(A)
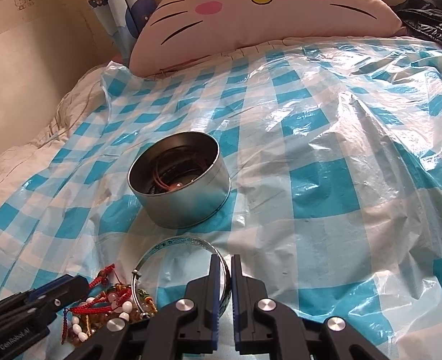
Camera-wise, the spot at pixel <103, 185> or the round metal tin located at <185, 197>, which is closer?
The round metal tin located at <185, 197>.
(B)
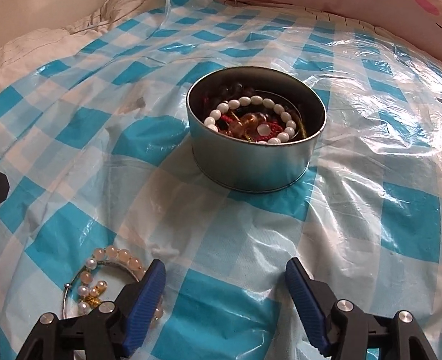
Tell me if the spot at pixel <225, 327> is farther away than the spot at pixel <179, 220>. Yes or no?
No.
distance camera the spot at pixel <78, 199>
146 millimeters.
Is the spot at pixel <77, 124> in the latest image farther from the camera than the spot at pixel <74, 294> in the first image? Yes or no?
Yes.
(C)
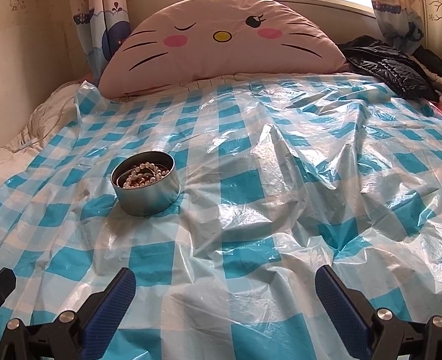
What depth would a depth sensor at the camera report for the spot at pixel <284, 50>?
772 millimeters.
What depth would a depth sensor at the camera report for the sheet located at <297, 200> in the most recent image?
253 millimeters.
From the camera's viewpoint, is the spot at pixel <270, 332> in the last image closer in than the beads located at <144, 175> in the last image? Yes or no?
Yes.
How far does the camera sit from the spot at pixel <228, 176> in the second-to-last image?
147 millimeters.
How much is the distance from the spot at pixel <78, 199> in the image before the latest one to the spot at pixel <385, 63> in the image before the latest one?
525 millimeters.
